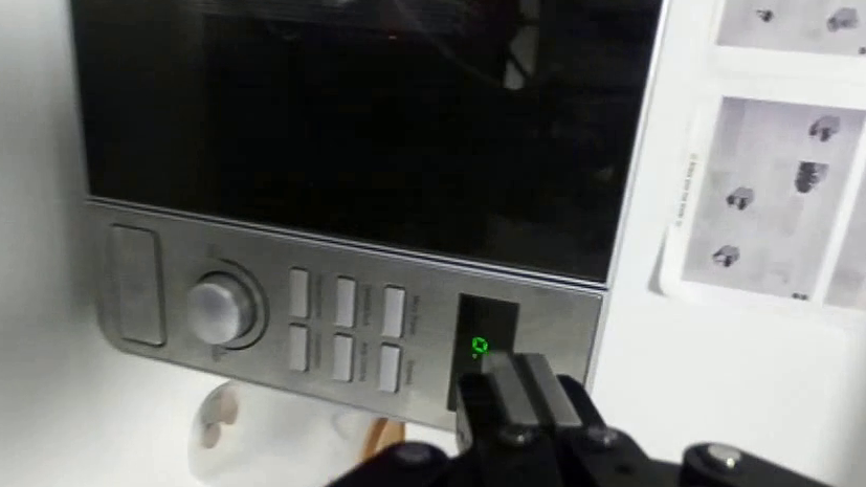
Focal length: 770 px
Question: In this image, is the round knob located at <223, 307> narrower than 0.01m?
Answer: No.

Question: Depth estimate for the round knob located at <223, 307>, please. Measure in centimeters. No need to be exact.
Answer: 33cm.

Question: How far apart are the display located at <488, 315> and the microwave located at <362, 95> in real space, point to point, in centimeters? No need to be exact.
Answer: 10cm.

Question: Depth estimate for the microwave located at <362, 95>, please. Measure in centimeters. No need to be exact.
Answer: 28cm.

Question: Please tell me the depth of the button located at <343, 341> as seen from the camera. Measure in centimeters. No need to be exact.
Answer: 32cm.

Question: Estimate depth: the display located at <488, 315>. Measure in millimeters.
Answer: 295mm.

